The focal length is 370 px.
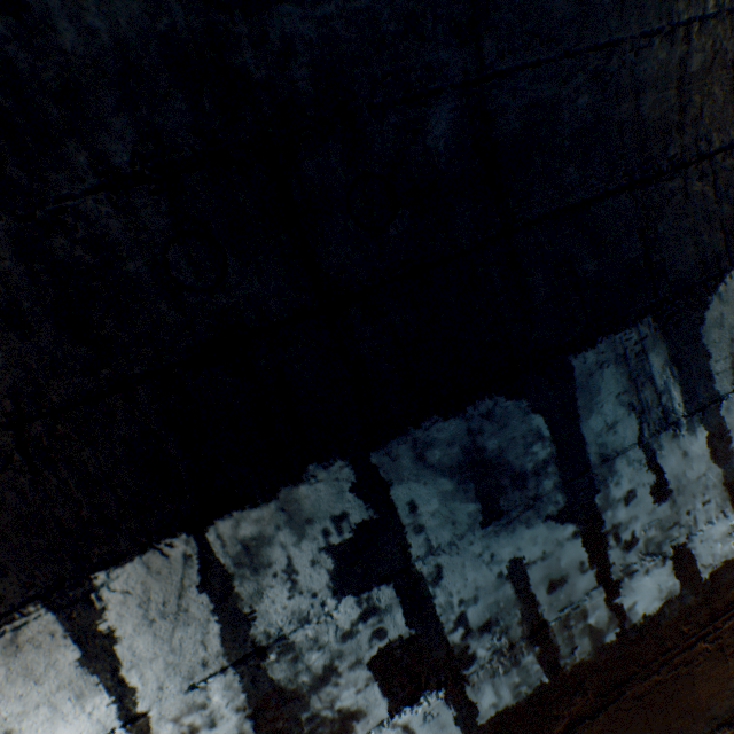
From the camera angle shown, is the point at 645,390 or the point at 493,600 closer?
the point at 493,600

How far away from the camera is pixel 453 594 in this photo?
0.93m

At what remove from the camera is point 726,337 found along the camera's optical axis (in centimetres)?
108

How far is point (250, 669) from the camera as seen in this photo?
2.72 ft

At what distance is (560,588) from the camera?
1.00 metres

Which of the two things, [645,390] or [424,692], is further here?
[645,390]

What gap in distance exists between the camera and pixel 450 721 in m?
0.94

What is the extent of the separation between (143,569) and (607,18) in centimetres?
157

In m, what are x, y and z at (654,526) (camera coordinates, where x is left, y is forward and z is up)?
(-0.83, 1.06, -0.46)

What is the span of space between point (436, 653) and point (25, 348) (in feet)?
3.72

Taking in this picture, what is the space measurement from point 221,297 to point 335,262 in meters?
0.25

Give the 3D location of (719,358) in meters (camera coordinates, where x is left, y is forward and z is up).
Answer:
(-1.04, 1.08, 0.03)

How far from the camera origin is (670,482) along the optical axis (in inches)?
41.8

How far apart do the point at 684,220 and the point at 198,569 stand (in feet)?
5.02

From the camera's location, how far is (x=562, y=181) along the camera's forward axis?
91 centimetres

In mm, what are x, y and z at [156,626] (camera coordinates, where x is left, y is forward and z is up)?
(450, 784, -555)

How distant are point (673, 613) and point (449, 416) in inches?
37.2

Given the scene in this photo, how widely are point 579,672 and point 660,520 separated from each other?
483 mm

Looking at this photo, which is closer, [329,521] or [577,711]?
[329,521]

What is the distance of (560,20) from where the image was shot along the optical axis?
2.59 ft

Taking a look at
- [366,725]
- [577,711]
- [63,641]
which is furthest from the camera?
[577,711]

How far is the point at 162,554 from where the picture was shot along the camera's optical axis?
78 centimetres

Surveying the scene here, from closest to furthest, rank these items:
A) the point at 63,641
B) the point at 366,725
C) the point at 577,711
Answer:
1. the point at 63,641
2. the point at 366,725
3. the point at 577,711
